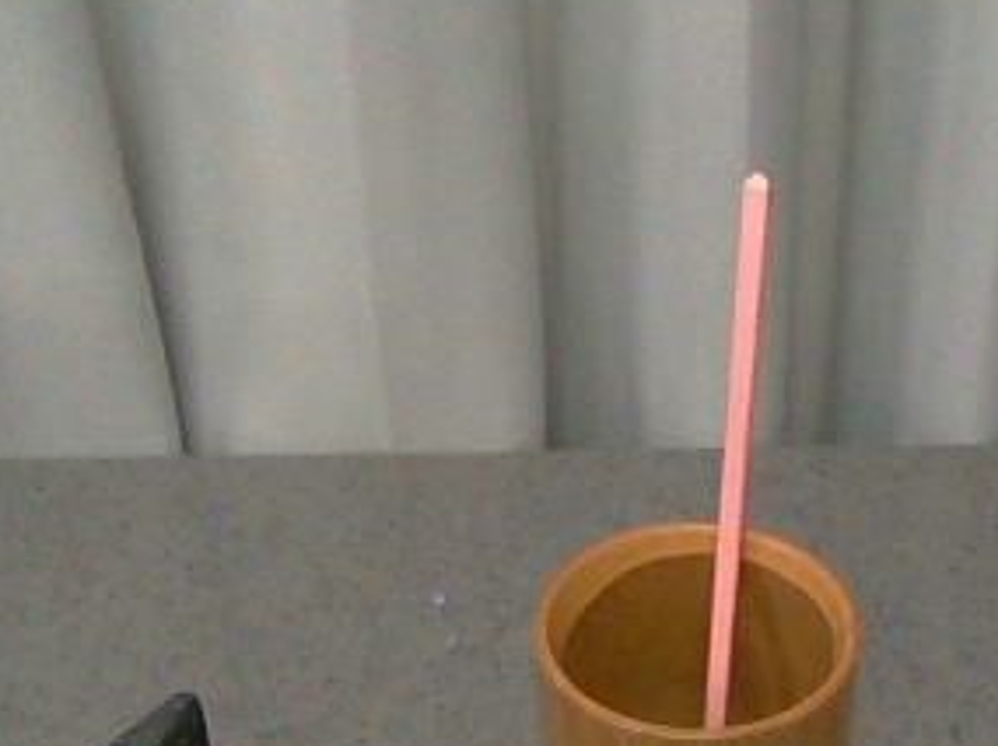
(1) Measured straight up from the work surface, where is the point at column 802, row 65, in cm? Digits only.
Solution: 17.1
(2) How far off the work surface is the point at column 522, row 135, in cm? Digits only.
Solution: 14.5
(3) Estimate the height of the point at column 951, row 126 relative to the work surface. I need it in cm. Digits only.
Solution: 14.5
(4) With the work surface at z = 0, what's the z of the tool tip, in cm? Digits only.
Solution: 27.6
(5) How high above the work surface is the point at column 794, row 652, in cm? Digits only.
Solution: 10.5
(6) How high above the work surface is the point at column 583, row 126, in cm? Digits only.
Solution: 14.2
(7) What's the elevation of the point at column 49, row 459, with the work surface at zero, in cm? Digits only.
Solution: 0.0
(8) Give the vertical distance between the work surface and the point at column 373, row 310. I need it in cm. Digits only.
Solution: 7.4
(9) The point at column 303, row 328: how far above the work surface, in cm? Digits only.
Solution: 6.1
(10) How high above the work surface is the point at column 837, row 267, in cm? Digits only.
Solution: 7.0
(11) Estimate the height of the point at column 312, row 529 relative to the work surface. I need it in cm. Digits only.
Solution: 0.0
